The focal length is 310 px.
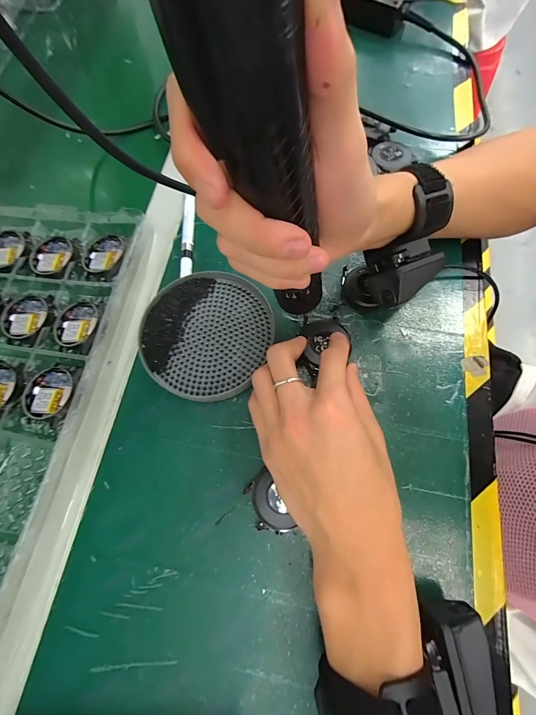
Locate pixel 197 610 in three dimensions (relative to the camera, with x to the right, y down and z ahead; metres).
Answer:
(-0.048, 0.172, 0.208)

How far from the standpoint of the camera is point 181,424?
25.2 cm

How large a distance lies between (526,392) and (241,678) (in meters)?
0.46

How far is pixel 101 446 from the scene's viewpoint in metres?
0.24

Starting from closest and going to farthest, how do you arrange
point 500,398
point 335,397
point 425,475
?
point 335,397
point 425,475
point 500,398

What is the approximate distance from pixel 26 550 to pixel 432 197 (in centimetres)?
37.8

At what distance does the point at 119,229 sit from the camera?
303 mm

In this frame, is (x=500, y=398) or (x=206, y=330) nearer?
(x=206, y=330)

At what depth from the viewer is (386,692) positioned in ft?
0.47

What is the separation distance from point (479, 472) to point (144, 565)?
0.26 m

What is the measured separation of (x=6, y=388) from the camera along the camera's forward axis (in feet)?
0.88

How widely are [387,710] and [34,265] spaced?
1.379 ft

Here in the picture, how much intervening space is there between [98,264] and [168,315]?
9.5 centimetres

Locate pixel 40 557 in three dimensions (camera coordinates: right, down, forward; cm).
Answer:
(-16.4, 14.5, 22.2)

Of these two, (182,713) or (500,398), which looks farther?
(500,398)

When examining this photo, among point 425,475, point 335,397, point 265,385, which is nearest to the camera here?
point 335,397

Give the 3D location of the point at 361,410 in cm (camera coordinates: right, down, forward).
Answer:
(6.5, 3.7, 21.3)

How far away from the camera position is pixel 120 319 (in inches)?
11.07

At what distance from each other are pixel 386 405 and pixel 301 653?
0.580 ft

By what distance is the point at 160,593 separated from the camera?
0.21m

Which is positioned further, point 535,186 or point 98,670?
point 535,186

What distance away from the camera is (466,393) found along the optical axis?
0.25 meters

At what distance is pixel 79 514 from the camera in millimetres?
232
